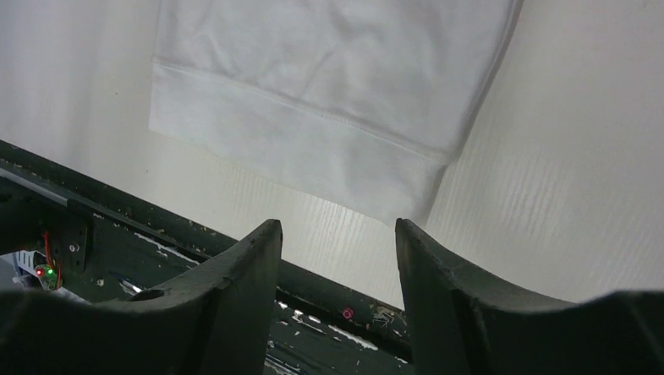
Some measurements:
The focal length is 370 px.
Relative to the camera, is the spot at (155, 171) farther off than the spot at (620, 12)? Answer yes or no.
yes
In this picture, how far from the camera is the spot at (310, 139)? Tell me briefly.
Maybe 12.4 inches.
Please report the distance between the lens and the spot at (19, 162). Tell me briefly.
19.3 inches, roughly.
Could you tell me how far apart the spot at (646, 268) and the spot at (310, 139) really are? Tell me briefly.
I get 10.1 inches.
Quick one: the spot at (601, 154) or the spot at (342, 115), which is farther out from the camera? Tell me briefly.
The spot at (342, 115), by depth.
Where along the depth axis is the spot at (646, 268), counting from the camera? Tell me briefly.
Its depth is about 9.1 inches.
